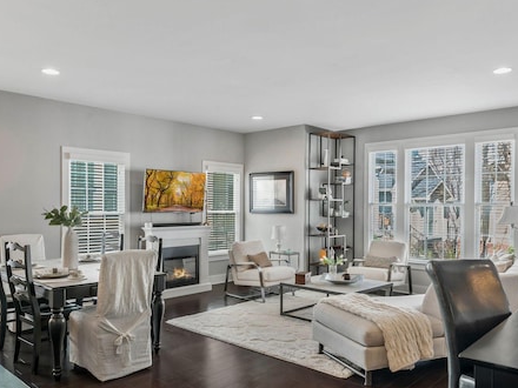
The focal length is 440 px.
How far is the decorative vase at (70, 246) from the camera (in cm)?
396.1
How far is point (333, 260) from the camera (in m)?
5.555
